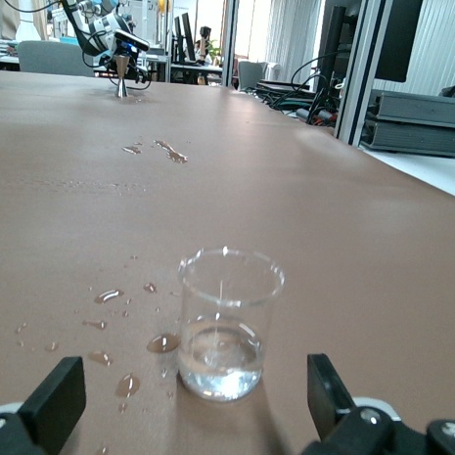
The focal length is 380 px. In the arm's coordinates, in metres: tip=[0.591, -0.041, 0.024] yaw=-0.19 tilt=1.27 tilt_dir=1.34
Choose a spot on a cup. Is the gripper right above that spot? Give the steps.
Cup: pixel (232, 286)
Where the gripper would land: (191, 416)
Error right in the picture: about 0.019 m
Error up in the picture: about 0.073 m
Picture right, in the arm's axes = (cos(yaw), sin(yaw)) = (cos(-0.19), sin(-0.19)) = (0.982, -0.189)
Picture up, in the arm's axes = (-sin(yaw), cos(yaw)) = (0.189, 0.982)
Move = error right * picture right + error up * picture up = 0.019 * (0.982, -0.189) + 0.073 * (0.189, 0.982) = (0.032, 0.068) m
Target = tip + move = (0.591, -0.041) + (0.032, 0.068) = (0.623, 0.027) m
Distance to move = sqrt(0.032^2 + 0.068^2) = 0.075 m
Lined up (within 0.02 m)? 0.075 >= 0.02, so no
